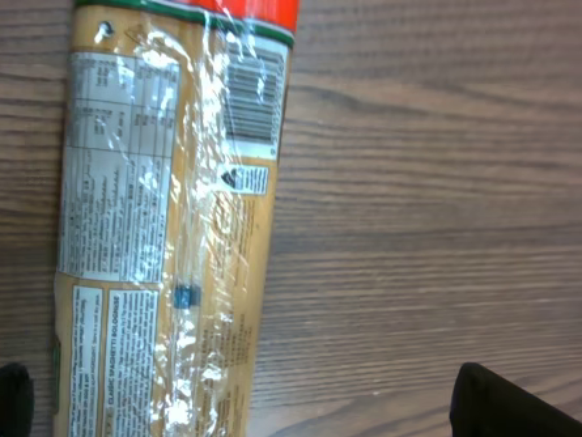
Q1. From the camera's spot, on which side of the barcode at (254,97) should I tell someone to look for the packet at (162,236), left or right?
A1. Left.

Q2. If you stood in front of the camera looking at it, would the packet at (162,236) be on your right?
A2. Yes.

